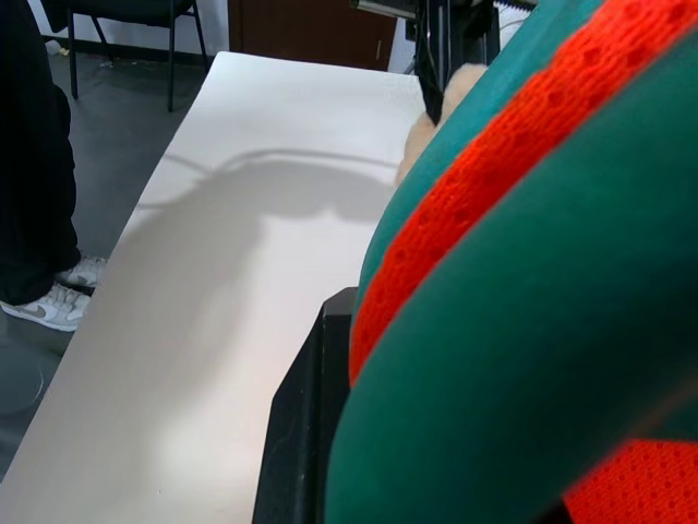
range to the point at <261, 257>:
350 mm
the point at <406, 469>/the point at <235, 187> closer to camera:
the point at <406, 469>
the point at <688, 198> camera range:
42 mm
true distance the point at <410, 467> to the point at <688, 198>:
42 mm
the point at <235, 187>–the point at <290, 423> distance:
368 mm
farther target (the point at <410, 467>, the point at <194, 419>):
the point at <194, 419>
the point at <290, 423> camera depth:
65 mm
